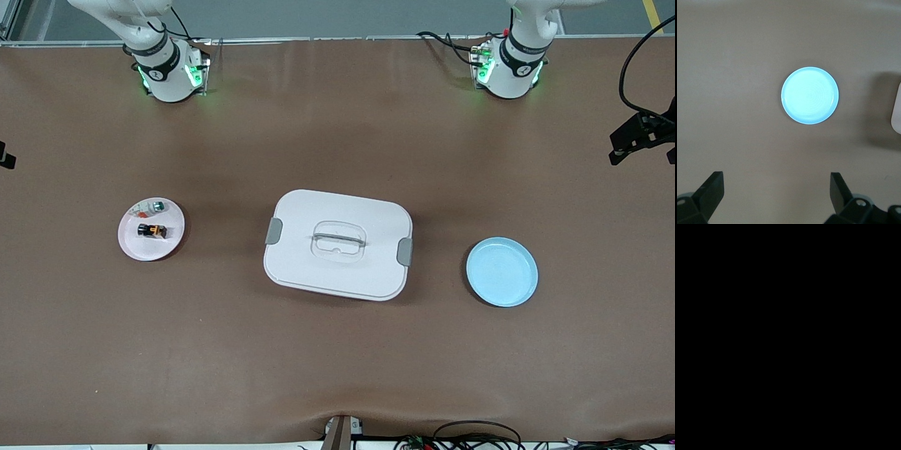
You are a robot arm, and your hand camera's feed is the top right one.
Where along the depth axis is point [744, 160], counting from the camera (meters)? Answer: about 0.628 meters
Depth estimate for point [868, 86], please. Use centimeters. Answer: about 60.2 centimeters
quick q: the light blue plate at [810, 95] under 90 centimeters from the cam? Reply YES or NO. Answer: YES
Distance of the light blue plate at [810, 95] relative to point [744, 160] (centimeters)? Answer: about 32.1 centimeters
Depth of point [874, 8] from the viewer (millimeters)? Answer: about 582 millimeters
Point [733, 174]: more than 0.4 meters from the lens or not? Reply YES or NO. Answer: YES
